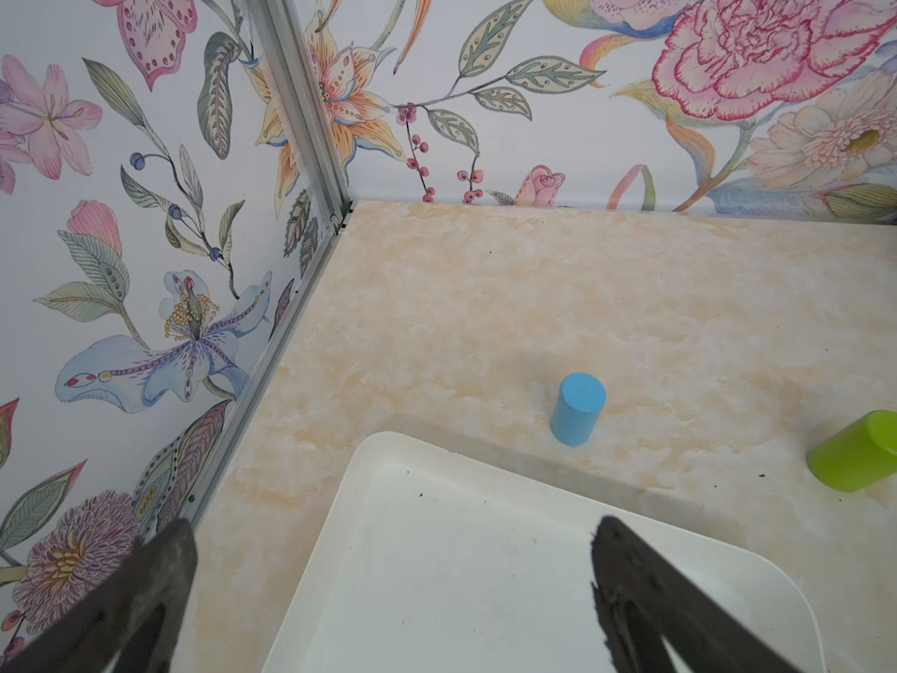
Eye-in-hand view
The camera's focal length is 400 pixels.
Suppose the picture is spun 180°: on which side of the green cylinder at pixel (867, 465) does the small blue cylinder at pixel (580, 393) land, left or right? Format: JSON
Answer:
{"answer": "right"}
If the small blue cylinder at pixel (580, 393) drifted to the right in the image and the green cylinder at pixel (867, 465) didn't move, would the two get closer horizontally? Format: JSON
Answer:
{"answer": "yes"}
